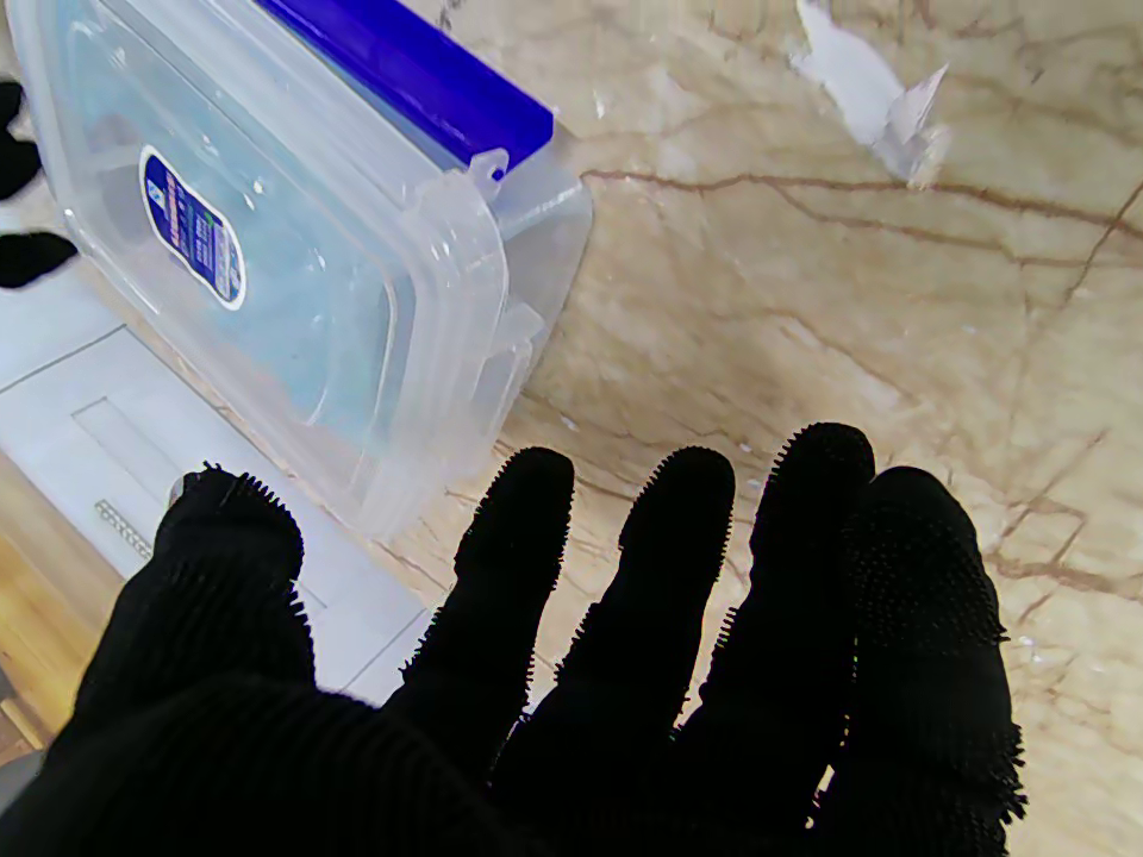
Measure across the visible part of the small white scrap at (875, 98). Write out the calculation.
Physical span ≈ 4.0 cm
Endpoints: (793, 58), (950, 136)
Apparent span = sqrt((950 - 793)^2 + (136 - 58)^2) = 175 px
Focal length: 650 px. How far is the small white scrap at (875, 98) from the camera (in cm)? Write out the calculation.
Distance from the camera = focal length * physical span / apparent span = 650 * 4.0 / 175 = 14.9 cm
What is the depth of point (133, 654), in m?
0.071
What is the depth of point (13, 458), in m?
0.464
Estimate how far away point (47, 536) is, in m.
0.437
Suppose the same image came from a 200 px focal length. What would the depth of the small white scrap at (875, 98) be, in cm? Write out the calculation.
Distance from the camera = focal length * physical span / apparent span = 200 * 4.0 / 175 = 4.6 cm
